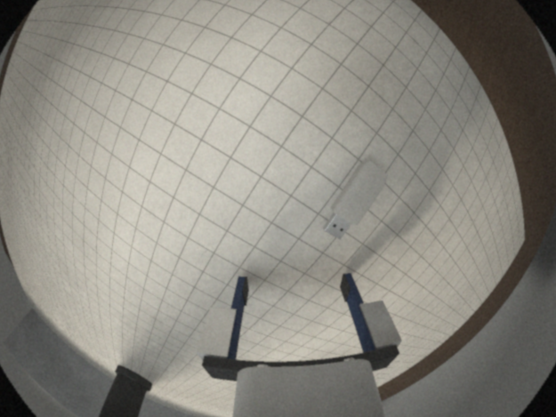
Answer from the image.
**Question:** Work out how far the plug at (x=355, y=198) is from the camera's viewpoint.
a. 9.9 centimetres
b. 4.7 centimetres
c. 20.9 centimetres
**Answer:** a.

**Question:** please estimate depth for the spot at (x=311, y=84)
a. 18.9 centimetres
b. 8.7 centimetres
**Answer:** b.

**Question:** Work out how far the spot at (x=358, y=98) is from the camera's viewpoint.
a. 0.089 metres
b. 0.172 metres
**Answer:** a.

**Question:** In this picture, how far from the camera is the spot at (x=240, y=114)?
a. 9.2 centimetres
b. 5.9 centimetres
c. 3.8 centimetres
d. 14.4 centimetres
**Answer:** a.

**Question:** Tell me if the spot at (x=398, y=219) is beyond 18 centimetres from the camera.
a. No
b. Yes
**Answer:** a.

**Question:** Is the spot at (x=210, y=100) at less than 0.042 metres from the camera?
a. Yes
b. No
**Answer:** b.

